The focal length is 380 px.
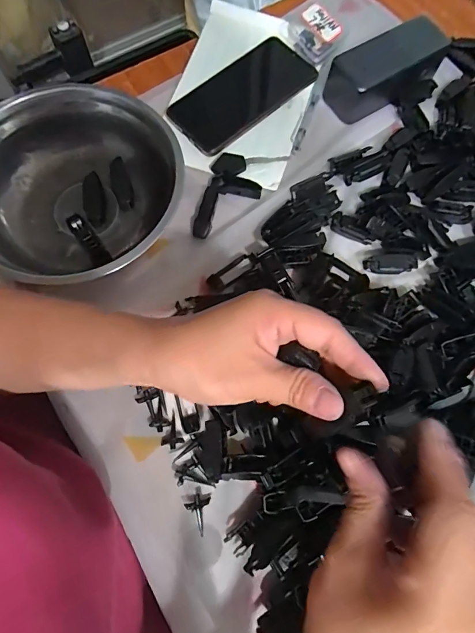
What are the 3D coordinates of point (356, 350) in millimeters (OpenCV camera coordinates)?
(61, 18, 197)

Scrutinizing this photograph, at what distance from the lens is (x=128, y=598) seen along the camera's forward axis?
0.266 metres

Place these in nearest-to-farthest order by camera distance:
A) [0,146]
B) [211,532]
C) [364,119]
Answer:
[211,532]
[0,146]
[364,119]

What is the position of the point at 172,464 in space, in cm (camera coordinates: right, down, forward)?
(-5.6, 12.7, 32.8)

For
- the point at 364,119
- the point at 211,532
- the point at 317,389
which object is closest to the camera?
the point at 317,389

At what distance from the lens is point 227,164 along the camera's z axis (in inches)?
15.91

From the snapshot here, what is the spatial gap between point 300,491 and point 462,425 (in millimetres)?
150

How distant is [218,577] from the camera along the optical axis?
12.00 inches

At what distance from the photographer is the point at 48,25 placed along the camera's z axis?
37.69 inches

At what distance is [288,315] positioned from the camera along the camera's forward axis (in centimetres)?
19.8

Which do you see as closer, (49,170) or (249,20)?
(49,170)

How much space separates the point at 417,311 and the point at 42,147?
40.4cm

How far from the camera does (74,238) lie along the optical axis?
0.386m

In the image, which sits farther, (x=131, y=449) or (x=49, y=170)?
(x=49, y=170)

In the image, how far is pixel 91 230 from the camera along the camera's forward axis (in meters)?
0.380

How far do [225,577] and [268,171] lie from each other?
0.379m

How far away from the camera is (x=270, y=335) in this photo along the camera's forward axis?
19.7 centimetres

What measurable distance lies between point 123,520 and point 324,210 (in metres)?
0.335

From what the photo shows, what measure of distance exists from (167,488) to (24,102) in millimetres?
378

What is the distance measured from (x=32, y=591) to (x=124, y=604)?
10.3 cm

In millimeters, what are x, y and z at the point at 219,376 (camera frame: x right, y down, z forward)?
(-9, 31, 196)

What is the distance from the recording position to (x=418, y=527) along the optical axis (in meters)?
0.150
